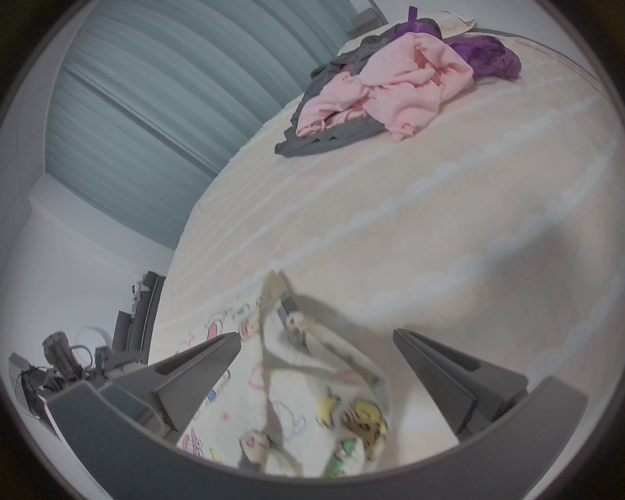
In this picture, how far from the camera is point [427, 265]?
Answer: around 10.0 centimeters
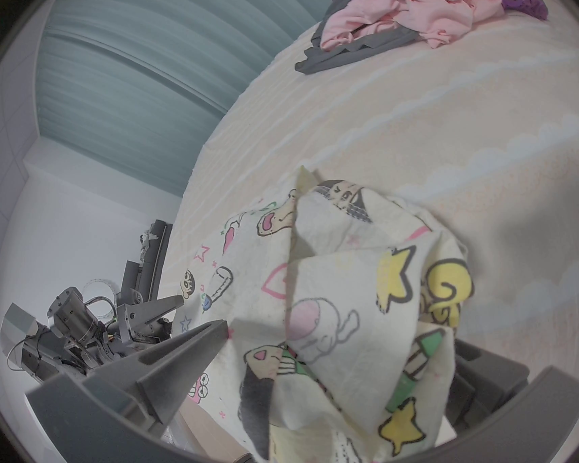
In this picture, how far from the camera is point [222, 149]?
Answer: around 57.1 centimeters
